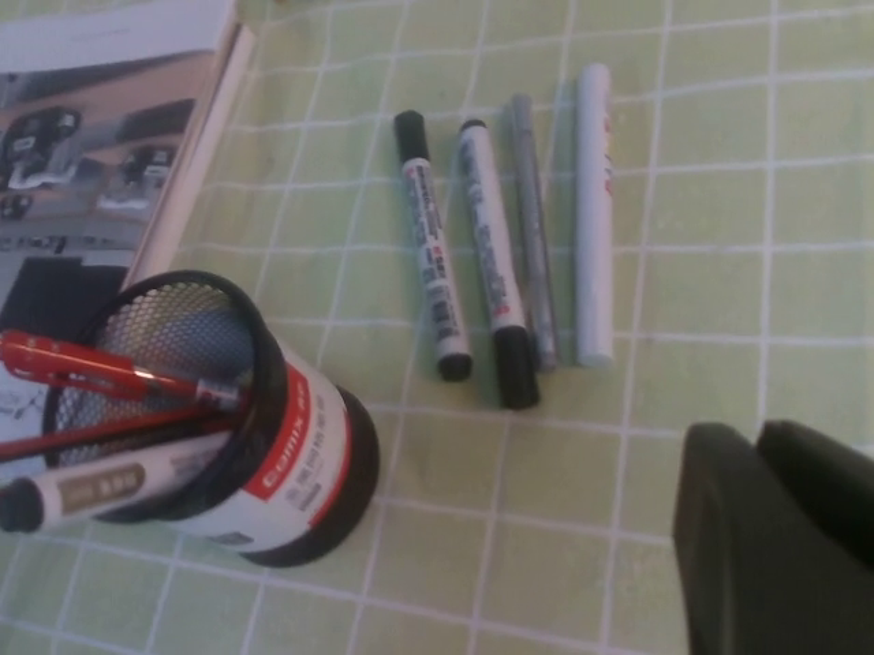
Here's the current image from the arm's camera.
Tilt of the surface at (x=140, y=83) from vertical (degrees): 89 deg
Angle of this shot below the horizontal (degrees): 56 deg
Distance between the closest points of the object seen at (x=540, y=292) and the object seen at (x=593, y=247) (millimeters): 9 millimeters
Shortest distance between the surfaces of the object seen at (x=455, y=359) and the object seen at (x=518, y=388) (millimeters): 10 millimeters
